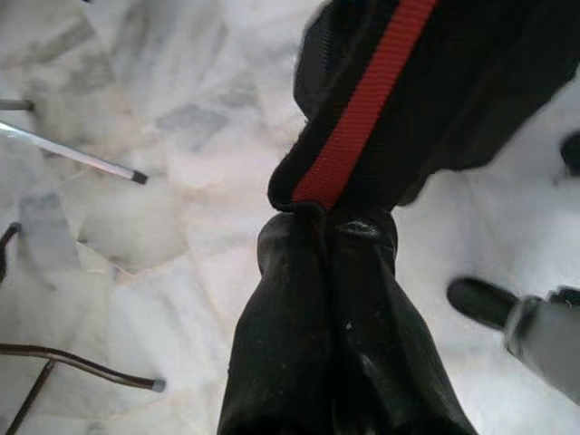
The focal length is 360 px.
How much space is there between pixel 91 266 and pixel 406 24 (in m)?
0.965

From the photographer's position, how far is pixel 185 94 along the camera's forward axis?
0.823 m

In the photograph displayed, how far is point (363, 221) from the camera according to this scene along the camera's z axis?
7.9 centimetres

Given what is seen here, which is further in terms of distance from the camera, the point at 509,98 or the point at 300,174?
the point at 509,98

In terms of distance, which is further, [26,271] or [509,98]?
[26,271]

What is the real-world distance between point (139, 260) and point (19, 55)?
2.295ft

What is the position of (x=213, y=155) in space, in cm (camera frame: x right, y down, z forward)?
(-17.3, -14.6, 79.3)

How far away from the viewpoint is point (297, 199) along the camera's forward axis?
3.34 inches

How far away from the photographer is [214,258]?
0.779 meters

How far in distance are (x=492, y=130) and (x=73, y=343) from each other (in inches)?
39.61

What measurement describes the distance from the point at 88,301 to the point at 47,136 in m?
0.450

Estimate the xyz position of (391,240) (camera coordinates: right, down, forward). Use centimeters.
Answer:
(2.3, 0.4, 8.3)

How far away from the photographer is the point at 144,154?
84.7cm

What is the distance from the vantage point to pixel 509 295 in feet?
1.903

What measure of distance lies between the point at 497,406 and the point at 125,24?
44.37 inches

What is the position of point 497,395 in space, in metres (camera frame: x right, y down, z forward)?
(0.336, 0.284, 0.590)

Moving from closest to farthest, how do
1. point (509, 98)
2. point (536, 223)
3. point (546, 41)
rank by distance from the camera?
point (546, 41), point (509, 98), point (536, 223)

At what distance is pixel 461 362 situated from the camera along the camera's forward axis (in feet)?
1.994

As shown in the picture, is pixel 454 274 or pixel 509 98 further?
pixel 454 274

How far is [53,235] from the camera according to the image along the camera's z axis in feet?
3.002

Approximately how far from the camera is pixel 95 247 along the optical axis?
875mm

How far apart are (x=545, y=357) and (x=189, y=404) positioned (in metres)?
0.707

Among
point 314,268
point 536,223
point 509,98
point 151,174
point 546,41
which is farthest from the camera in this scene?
point 151,174
